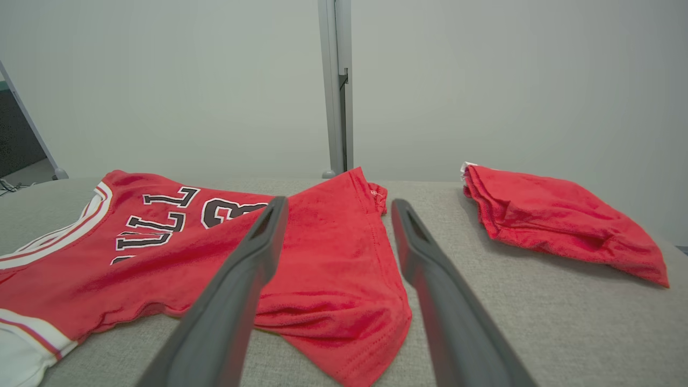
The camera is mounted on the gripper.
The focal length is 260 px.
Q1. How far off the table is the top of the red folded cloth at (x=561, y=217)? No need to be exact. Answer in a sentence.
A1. The top of the red folded cloth at (x=561, y=217) is 45mm above the table.

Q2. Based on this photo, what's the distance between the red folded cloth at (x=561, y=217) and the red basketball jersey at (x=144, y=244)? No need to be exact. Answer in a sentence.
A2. distance from the red folded cloth at (x=561, y=217) to the red basketball jersey at (x=144, y=244) is roughly 404mm

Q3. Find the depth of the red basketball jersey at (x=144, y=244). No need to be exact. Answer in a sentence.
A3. From the viewpoint of this photo, the red basketball jersey at (x=144, y=244) is 253mm away.

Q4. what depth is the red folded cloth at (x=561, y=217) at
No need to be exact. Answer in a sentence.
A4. Measured from the camera, the red folded cloth at (x=561, y=217) is 242mm away.

